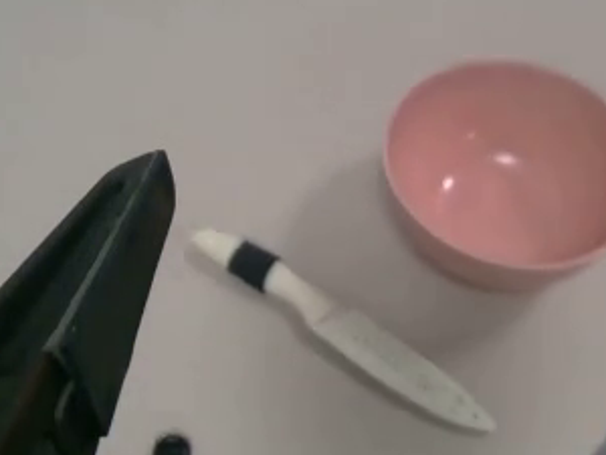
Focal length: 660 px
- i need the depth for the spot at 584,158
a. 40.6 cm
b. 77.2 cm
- a
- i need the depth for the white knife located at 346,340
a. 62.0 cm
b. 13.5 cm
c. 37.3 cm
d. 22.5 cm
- c
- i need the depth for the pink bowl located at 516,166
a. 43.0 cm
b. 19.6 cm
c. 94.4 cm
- a
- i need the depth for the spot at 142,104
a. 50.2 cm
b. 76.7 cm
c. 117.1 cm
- a
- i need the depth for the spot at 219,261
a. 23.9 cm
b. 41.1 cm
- b
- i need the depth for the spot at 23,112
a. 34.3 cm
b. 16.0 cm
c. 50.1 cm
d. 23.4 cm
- c
